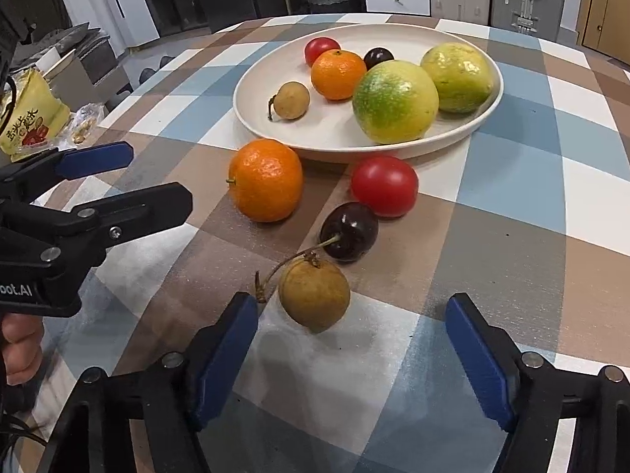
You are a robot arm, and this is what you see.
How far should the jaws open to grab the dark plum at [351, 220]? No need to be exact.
Approx. 3 cm

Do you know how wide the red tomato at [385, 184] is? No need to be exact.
Approx. 3 cm

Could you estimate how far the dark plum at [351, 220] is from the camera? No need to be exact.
Approx. 13 cm

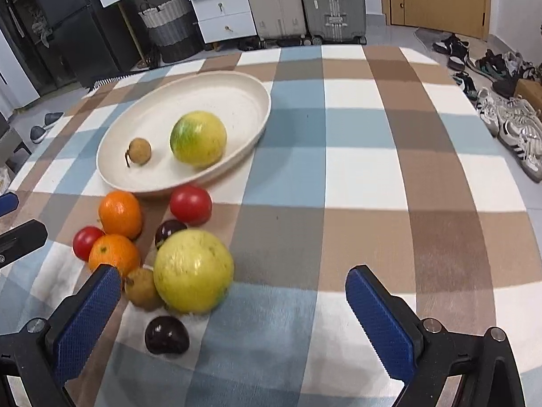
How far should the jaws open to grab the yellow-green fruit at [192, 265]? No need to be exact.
Approx. 4 cm

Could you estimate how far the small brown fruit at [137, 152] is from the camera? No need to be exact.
Approx. 26 cm

